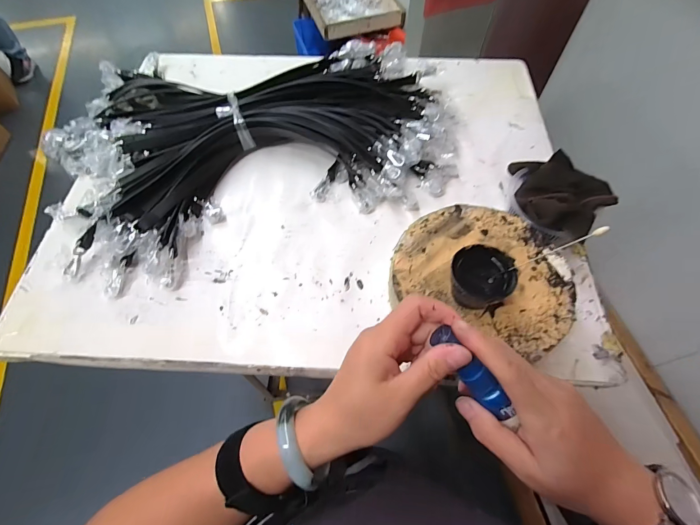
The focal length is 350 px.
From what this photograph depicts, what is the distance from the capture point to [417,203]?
50.5 cm

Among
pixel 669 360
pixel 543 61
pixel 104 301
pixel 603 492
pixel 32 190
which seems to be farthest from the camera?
pixel 32 190

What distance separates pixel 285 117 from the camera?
0.51 metres

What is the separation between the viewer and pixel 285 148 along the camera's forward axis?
565 millimetres

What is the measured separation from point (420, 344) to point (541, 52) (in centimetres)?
150.1

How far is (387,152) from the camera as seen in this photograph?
0.51 m

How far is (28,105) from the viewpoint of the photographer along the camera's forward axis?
6.604 ft

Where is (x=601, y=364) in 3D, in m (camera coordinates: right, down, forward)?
(0.284, 0.115, 0.395)

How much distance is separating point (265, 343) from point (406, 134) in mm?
348

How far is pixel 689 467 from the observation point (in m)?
0.70

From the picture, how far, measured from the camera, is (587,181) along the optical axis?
43.9 cm

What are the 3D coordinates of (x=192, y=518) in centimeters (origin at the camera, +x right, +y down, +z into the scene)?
(-12.0, 19.5, 26.5)

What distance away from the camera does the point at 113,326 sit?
436 millimetres

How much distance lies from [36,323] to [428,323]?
0.49 m

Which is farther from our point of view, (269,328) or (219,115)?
(219,115)

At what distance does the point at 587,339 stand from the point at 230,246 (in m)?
0.46

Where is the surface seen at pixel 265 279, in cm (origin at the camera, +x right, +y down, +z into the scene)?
(-11.0, 2.3, 45.5)

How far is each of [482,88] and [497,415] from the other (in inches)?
22.83

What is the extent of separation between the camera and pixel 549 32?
124.4 centimetres

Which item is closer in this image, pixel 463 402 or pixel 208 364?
pixel 463 402

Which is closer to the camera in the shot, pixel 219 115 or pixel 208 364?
pixel 208 364

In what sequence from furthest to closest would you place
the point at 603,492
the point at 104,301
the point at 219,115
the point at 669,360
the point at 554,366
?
1. the point at 669,360
2. the point at 219,115
3. the point at 104,301
4. the point at 554,366
5. the point at 603,492

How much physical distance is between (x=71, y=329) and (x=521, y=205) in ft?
1.93
